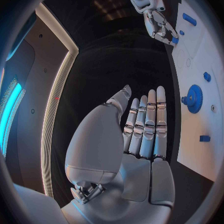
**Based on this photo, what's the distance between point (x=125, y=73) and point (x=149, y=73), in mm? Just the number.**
195

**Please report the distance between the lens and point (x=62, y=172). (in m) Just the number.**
0.577

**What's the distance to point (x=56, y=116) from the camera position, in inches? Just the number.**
34.3

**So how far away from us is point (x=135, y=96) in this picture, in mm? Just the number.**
456

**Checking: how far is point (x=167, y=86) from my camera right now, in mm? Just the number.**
408

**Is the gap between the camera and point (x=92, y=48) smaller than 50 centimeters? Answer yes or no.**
No.

